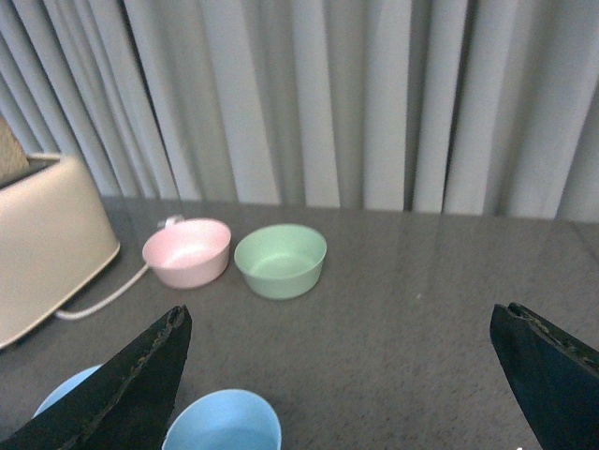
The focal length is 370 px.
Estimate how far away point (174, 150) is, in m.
0.653
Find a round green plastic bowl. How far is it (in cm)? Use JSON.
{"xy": [279, 258], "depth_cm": 52.5}
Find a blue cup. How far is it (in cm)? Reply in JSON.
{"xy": [229, 419], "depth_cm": 27.6}
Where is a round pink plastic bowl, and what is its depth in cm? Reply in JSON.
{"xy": [185, 253], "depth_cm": 53.6}
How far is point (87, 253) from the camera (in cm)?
48.0
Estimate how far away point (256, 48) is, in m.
0.541
